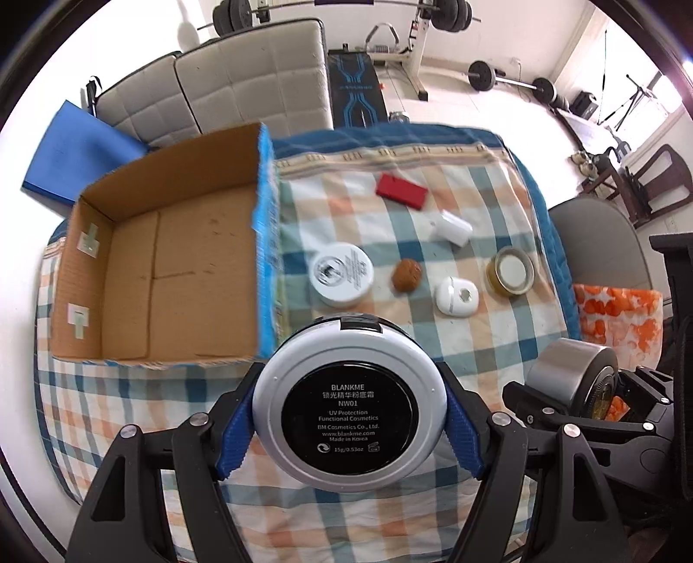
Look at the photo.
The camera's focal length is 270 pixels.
Q1. distance from camera to the white cream jar at 341,273 (centimetres)?
A1. 28.9 centimeters.

Q2. How far apart are the red box at 401,191 and the open cardboard box at 173,260 in real space, point to point (centimetres)?
A2. 33.5 centimeters.

Q3. Give me the range from the camera to the walnut at 406,276. Measure in centimetres.
A3. 29.9 centimeters.

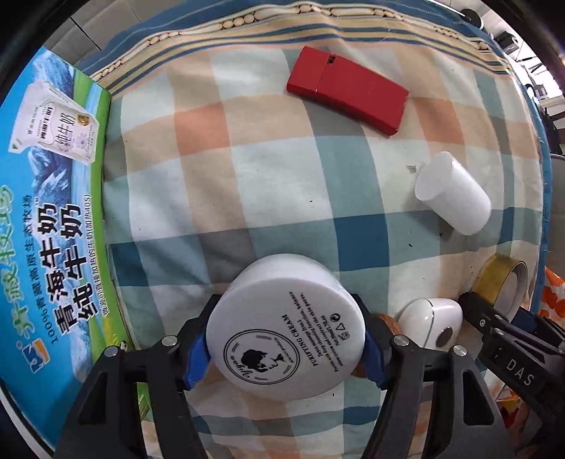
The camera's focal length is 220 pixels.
Q4. distance from camera to the white cream jar at 286,328 (centimetres)?
A4. 8.1 centimeters.

Q5. How far apart are the checked quilt at 268,170 and the white cream jar at 286,328 in real space, point to point (centimetres)?
A5. 7.1 centimeters.

Q6. Give me the range from the camera to the red flat case at 348,88. Measure in centimetres.
A6. 9.0 centimeters.

